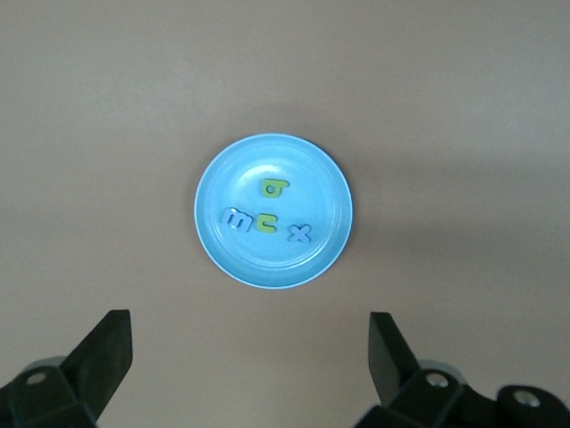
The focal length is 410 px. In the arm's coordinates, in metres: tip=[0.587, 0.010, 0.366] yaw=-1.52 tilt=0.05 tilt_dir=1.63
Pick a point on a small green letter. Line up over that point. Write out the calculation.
Small green letter: at (273, 187)
Going straight down, the gripper lands at: (282, 204)
Gap right in the picture: about -0.011 m
Gap up in the picture: about 0.023 m
Picture right, in the arm's axes = (cos(yaw), sin(yaw)) = (cos(-1.52), sin(-1.52)) = (0.051, -0.999)
Picture up, in the arm's axes = (-sin(yaw), cos(yaw)) = (0.999, 0.051)
Move = gap right * picture right + gap up * picture up = -0.011 * (0.051, -0.999) + 0.023 * (0.999, 0.051) = (0.022, 0.012) m
Target = tip + move = (0.587, 0.010) + (0.022, 0.012) = (0.609, 0.022) m
Distance to move = sqrt(0.022^2 + 0.012^2) = 0.025 m
Lined up already (within 0.02 m)? 0.025 >= 0.02, so no
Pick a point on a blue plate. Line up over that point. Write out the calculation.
Blue plate: at (273, 209)
Going straight down, the gripper lands at: (282, 204)
Gap right in the picture: about -0.011 m
Gap up in the picture: about -0.006 m
Picture right, in the arm's axes = (cos(yaw), sin(yaw)) = (cos(-1.52), sin(-1.52)) = (0.051, -0.999)
Picture up, in the arm's axes = (-sin(yaw), cos(yaw)) = (0.999, 0.051)
Move = gap right * picture right + gap up * picture up = -0.011 * (0.051, -0.999) + (-0.006) * (0.999, 0.051) = (-0.007, 0.011) m
Target = tip + move = (0.587, 0.010) + (-0.007, 0.011) = (0.580, 0.021) m
Distance to move = sqrt((-0.007)^2 + 0.011^2) = 0.013 m
Lined up already (within 0.02 m)? 0.013 < 0.02, so yes
